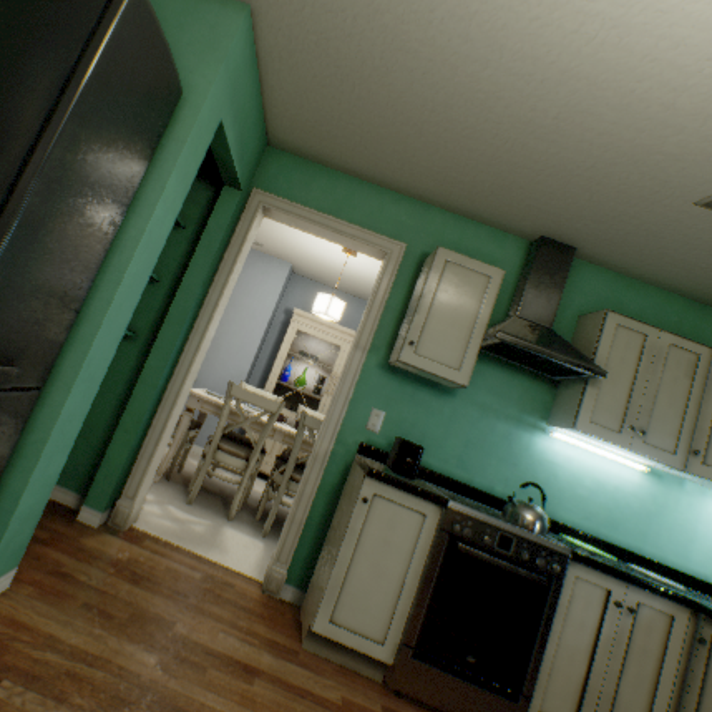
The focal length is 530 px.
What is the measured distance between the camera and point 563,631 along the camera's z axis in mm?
2769

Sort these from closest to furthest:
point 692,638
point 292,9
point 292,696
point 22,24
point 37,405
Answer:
point 22,24 < point 37,405 < point 292,9 < point 292,696 < point 692,638

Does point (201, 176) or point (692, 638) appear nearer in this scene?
point (692, 638)

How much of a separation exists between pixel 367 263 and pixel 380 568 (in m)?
3.19

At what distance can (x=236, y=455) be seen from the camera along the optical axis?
4159mm

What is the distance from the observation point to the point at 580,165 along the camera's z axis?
245 centimetres

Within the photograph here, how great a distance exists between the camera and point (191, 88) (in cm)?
196

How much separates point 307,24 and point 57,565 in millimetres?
2581

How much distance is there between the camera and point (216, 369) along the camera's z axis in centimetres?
625

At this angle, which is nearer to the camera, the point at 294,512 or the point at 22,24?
the point at 22,24

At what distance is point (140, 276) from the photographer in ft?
6.73

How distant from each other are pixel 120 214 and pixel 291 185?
5.45 ft

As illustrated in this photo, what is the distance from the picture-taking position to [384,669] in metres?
2.73

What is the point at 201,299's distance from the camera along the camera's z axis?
3.20 meters

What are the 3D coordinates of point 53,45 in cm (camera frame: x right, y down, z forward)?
(-84, -86, 129)

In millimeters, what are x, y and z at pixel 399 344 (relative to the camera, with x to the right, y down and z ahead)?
(229, -87, 3144)

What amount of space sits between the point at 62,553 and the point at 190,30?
95.3 inches

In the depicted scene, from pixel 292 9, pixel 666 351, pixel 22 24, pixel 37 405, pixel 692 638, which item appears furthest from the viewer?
pixel 666 351

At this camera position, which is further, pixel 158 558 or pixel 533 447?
pixel 533 447

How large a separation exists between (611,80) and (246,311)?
5008 millimetres

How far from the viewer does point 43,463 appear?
1.88m

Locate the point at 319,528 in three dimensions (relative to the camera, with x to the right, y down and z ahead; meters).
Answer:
(-0.24, 0.97, 3.21)

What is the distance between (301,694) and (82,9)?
2.56 meters
